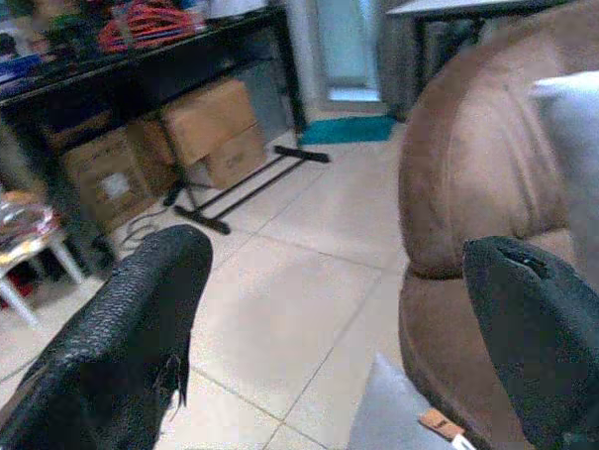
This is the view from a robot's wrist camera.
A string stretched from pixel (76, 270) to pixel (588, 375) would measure 170.1 centimetres.
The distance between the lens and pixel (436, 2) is 100.2 centimetres.
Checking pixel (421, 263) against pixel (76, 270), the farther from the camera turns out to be pixel (76, 270).
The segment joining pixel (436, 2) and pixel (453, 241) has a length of 70.5 centimetres.
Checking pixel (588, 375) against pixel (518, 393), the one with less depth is pixel (588, 375).
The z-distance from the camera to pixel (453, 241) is 63.3 centimetres.
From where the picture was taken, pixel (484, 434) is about 49.5 centimetres away.
